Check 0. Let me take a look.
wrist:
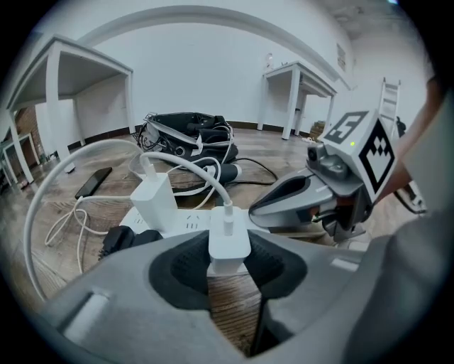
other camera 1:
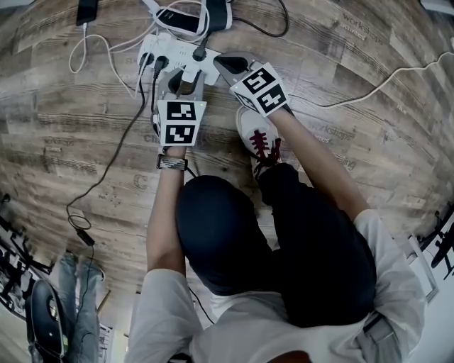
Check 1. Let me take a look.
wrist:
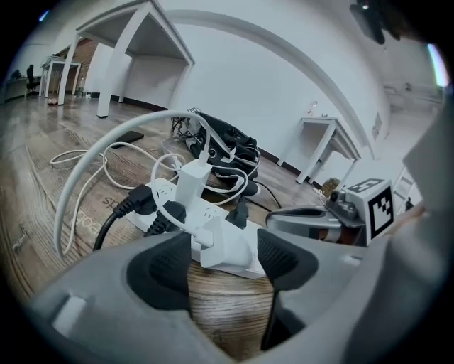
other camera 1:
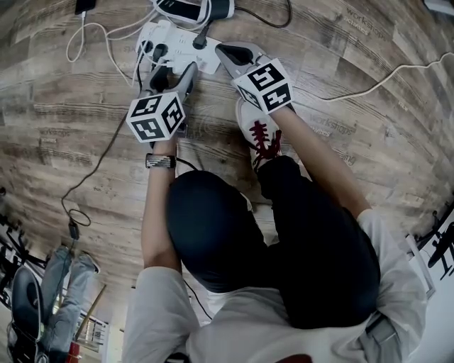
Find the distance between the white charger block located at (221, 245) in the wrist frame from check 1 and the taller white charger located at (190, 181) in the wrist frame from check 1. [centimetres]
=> around 7.9 centimeters
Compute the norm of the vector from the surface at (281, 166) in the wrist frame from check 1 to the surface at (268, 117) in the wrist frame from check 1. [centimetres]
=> around 72.4 centimeters
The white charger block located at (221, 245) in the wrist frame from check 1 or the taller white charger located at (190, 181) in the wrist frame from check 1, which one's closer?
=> the white charger block
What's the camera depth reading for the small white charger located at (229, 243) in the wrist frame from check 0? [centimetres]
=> around 7.5 centimeters
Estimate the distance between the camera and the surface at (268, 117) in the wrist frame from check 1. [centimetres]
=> around 119.6 centimeters
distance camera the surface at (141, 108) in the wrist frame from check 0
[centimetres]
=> around 90.1 centimeters
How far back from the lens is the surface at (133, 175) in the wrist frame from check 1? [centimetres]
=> around 18.9 centimeters
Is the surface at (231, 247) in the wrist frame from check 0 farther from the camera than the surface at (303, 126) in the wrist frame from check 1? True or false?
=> false
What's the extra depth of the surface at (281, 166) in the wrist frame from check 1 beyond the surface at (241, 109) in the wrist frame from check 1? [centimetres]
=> around 32.8 centimeters
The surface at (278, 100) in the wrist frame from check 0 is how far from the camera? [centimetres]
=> around 121.4 centimeters
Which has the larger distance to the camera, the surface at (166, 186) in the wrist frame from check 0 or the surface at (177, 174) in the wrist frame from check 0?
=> the surface at (177, 174) in the wrist frame from check 0
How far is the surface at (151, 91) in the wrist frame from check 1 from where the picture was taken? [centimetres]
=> around 101.3 centimeters
